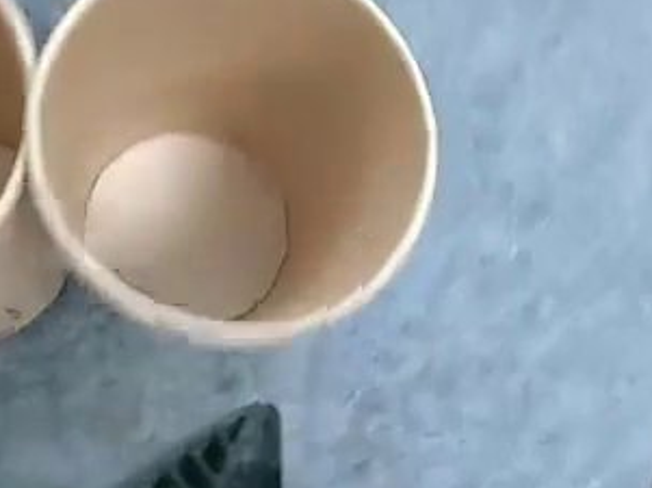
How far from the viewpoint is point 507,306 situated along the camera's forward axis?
260 millimetres

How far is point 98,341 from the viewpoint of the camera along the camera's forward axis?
244 mm

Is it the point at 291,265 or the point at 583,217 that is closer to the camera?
the point at 291,265

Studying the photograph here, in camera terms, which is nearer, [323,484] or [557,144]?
[323,484]

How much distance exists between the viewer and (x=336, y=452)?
0.248 m

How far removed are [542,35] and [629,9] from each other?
0.092 ft

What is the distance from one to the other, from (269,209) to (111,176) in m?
0.041

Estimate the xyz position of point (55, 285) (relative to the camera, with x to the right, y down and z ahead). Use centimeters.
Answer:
(-6.5, 1.0, 23.5)

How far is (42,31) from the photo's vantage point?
0.840 feet

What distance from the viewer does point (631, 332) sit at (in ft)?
0.862

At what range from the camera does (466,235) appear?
0.261m

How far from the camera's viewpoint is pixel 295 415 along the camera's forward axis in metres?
0.248

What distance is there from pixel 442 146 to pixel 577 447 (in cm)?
8.7

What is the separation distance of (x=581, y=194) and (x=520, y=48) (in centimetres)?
4.4

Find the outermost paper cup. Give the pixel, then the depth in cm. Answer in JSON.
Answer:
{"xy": [230, 137], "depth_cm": 25.4}

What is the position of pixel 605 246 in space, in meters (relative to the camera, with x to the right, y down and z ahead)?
(0.077, 0.001, 0.266)

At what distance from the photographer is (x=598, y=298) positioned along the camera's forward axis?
263 millimetres
